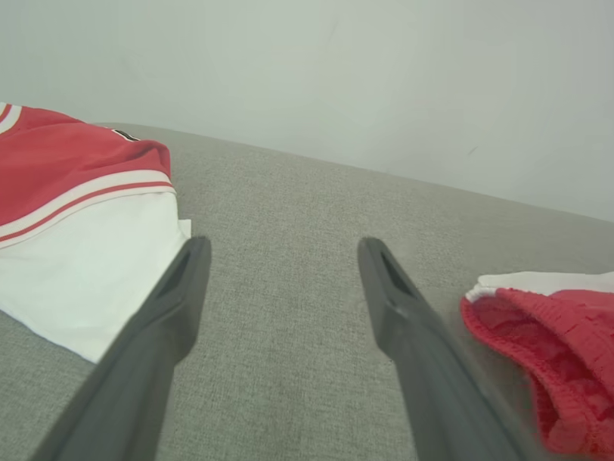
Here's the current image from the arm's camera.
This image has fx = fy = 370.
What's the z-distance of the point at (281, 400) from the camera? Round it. 19 cm
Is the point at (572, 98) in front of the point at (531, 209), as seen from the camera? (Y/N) N
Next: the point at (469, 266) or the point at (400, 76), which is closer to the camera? the point at (469, 266)
